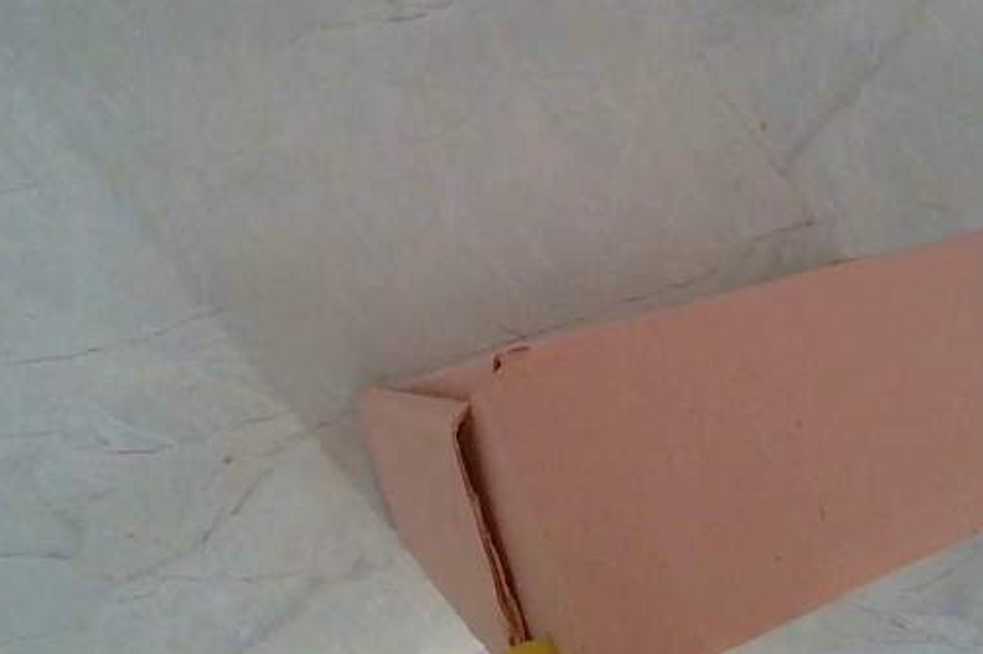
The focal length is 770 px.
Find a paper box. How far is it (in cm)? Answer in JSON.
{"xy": [640, 493], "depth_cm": 8.3}
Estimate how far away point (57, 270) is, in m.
0.157
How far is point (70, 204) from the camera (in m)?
0.156
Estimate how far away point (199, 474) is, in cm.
17.1
